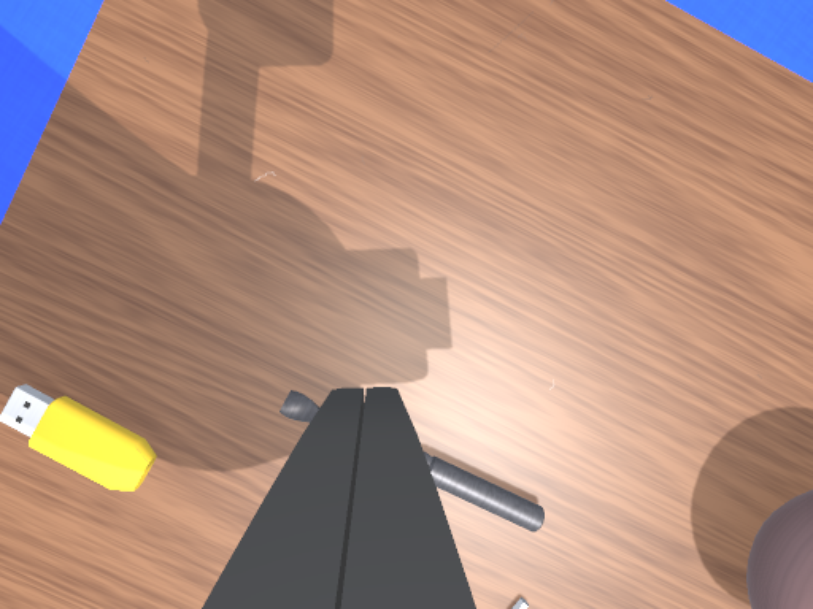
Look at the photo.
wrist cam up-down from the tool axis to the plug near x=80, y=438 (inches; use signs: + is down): 1.3
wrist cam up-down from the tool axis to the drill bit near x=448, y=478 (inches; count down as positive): 1.9
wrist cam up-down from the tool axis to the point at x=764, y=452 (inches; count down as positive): 1.9
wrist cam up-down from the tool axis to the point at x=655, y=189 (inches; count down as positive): -1.3
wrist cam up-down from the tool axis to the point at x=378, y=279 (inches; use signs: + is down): -0.3
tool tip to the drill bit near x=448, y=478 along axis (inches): 0.8
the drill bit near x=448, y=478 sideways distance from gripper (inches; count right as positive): 0.9
